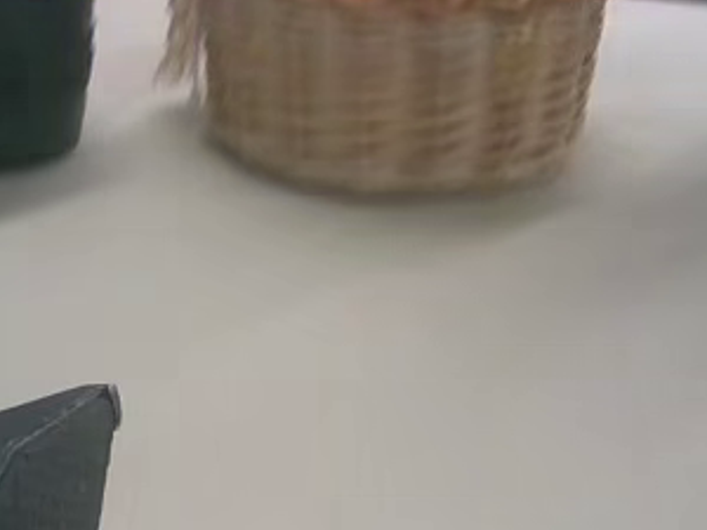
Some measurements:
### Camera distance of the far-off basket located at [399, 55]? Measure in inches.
about 15.2 in

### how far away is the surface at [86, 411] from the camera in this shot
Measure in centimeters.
about 9.0 cm

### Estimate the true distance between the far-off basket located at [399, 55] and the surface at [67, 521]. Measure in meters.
about 0.325 m

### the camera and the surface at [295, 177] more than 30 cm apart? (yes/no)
yes

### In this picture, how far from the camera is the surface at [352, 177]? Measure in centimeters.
about 41.6 cm

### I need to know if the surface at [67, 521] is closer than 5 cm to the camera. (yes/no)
no

